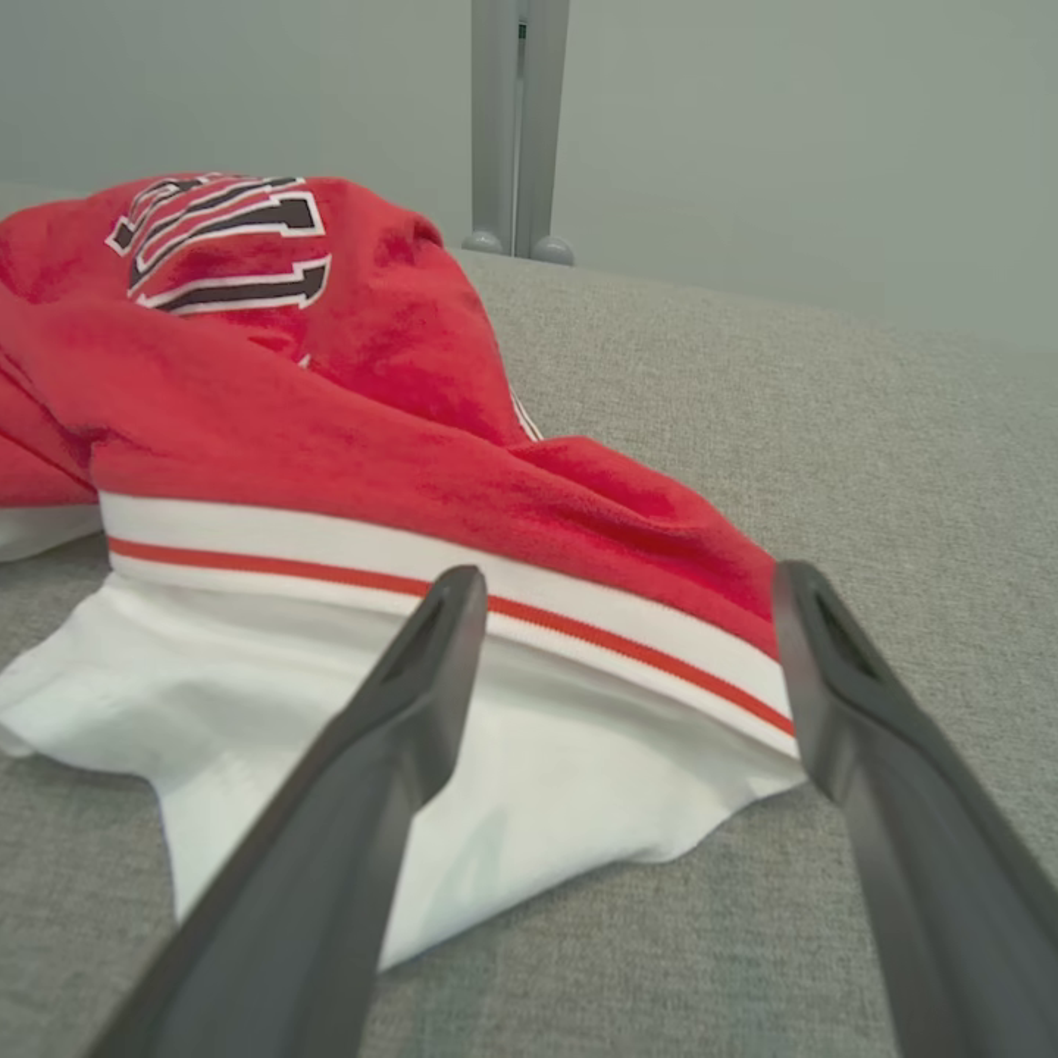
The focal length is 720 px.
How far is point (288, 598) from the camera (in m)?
0.15
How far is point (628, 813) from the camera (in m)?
0.15
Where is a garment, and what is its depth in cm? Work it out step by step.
Pixel: (194, 350)
Endpoints: (25, 751), (438, 239)
Span in pixels = sqrt((438 - 25)^2 + (751 - 239)^2) = 658 px
Physical span ≈ 15.1 cm
Distance = focal length * physical span / span in pixels = 720 * 15.1 / 658 = 16.5 cm
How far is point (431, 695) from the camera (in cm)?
8.5
